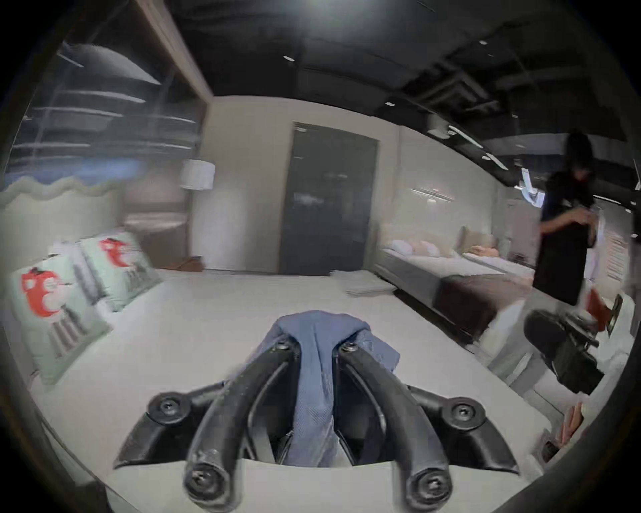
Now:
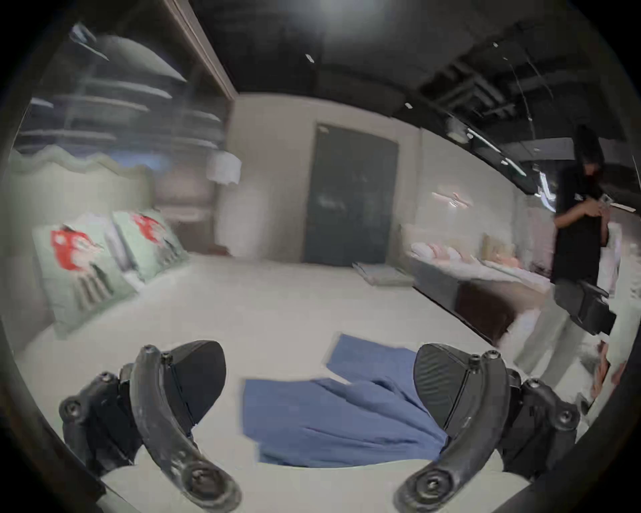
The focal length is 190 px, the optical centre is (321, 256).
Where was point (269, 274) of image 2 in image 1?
[244, 291]
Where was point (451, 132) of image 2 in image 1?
[432, 129]
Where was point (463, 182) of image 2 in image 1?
[443, 178]
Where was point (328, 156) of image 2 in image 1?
[304, 155]
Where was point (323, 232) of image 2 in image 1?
[300, 234]
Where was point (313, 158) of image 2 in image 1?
[289, 157]
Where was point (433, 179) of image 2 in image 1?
[412, 176]
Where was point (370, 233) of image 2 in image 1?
[349, 233]
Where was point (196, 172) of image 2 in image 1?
[169, 177]
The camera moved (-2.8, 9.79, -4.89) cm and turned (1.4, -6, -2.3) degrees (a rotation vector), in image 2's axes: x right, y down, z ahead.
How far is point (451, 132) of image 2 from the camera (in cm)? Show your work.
In image 1: (432, 129)
Lens distortion: too large to triangulate
Estimated depth ≈ 263.5 cm
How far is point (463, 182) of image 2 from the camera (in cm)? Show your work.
In image 1: (443, 178)
Lens distortion: too large to triangulate
Estimated depth ≈ 296.7 cm
